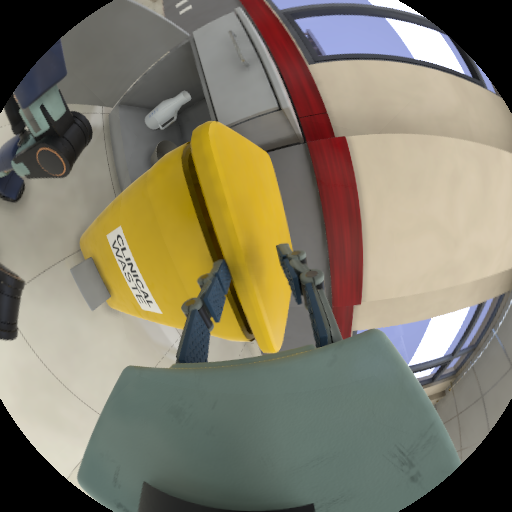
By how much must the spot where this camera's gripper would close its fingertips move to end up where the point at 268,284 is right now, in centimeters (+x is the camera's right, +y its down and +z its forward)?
(1.9, 2.3, 5.8)

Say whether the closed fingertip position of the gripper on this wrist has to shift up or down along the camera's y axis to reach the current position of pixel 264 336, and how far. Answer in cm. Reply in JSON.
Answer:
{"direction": "down", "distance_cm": 8.9}

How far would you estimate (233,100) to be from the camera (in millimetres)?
303

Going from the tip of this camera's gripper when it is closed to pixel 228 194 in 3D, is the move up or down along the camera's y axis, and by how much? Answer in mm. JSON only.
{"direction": "up", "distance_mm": 70}

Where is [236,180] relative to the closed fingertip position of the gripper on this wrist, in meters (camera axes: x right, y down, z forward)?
(-0.018, -0.093, 0.003)

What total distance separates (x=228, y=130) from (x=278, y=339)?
28.6cm

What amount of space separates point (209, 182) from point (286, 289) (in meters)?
0.253

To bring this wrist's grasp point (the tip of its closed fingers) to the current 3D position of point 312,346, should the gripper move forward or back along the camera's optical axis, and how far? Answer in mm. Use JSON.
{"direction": "back", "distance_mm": 121}

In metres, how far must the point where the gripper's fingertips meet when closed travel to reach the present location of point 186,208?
0.103

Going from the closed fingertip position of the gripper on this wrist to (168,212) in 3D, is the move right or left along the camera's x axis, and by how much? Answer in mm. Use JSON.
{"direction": "left", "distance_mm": 105}

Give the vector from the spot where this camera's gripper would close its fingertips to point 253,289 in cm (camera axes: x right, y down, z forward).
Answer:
(0.0, 2.1, 1.5)

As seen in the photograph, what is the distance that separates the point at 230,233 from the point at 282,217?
27.7 centimetres

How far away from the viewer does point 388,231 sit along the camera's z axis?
528mm

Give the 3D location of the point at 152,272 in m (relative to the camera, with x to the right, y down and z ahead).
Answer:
(-0.176, 0.028, 0.264)

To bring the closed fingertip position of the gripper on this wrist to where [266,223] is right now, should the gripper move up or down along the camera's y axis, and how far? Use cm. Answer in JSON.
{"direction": "up", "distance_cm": 6.3}

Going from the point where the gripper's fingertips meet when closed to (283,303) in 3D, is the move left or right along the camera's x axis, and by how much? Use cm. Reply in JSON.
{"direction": "right", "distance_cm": 5.1}

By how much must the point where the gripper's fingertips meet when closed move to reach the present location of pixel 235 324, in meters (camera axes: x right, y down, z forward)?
(-0.027, 0.086, 0.073)

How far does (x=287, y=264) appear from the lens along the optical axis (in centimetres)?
13.4

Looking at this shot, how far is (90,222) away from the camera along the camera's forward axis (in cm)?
44.6

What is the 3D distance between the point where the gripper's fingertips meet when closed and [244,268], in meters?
0.010
